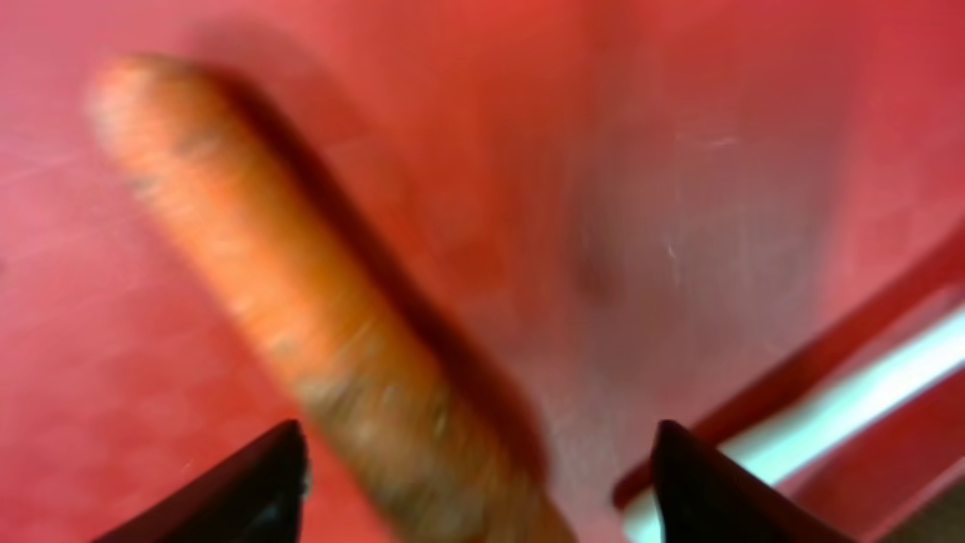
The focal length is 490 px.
> The blurred carrot at (318, 332): how do the jaws need to move on all three axes to get there?
Left 2.7 centimeters, up 2.7 centimeters, back 0.1 centimeters
